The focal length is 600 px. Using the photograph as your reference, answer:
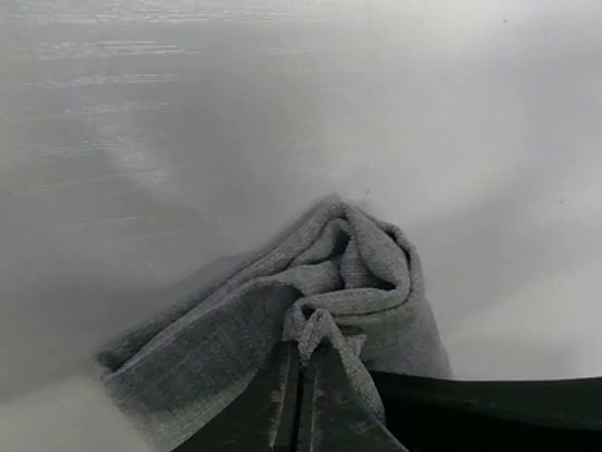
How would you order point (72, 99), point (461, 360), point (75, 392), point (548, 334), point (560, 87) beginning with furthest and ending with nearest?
point (548, 334), point (461, 360), point (560, 87), point (75, 392), point (72, 99)

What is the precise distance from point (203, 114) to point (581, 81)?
0.137m

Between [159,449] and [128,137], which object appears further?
[159,449]

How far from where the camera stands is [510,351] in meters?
0.251

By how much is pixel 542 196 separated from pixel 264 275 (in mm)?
119

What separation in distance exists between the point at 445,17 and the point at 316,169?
51 mm

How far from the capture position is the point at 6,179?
111 mm

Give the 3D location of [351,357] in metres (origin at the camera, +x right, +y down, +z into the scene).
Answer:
(0.013, 0.033, 0.148)

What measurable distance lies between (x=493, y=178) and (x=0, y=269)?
14.5 cm

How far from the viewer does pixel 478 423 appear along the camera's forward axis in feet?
0.463

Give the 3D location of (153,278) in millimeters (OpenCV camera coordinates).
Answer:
(-33, 12, 136)

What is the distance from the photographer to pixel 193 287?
0.471ft

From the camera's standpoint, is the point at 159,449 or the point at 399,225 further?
the point at 399,225

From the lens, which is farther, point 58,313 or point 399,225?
point 399,225

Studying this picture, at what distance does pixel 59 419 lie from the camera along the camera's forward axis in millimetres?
137

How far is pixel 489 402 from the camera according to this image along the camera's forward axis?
14.1cm

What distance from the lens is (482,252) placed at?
0.679ft

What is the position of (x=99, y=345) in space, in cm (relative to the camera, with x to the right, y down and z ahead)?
(-4.6, 2.7, 13.5)

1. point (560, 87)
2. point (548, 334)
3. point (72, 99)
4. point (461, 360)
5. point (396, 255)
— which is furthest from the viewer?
point (548, 334)

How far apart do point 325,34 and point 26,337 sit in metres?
0.092

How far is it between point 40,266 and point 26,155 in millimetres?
23

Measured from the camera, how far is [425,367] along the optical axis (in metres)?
0.177

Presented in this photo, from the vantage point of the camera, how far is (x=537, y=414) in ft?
0.440
